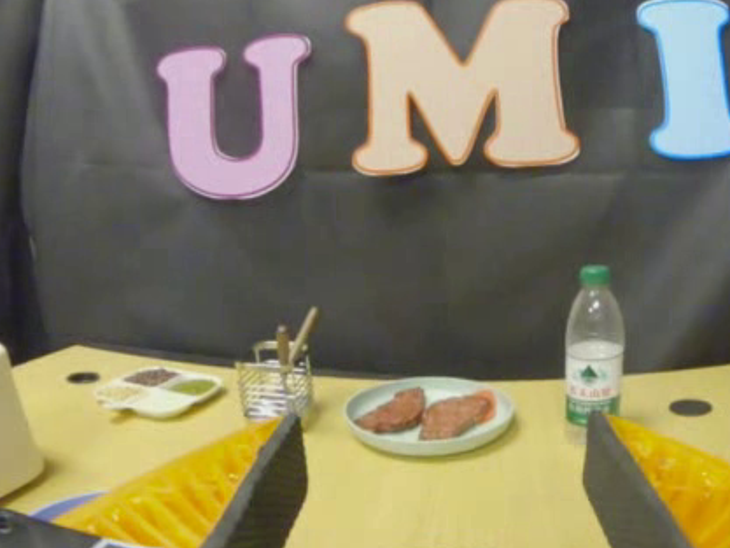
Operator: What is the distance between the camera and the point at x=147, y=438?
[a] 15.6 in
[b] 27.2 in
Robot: [b]
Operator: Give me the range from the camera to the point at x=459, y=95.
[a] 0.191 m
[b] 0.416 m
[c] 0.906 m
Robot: [c]
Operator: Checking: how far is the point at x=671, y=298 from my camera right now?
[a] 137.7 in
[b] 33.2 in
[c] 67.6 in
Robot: [b]
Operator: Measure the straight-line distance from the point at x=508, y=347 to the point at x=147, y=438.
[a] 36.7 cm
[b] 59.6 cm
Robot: [b]
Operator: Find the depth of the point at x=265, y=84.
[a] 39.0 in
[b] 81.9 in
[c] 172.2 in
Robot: [a]
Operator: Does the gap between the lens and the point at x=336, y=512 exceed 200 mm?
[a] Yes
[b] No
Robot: [a]
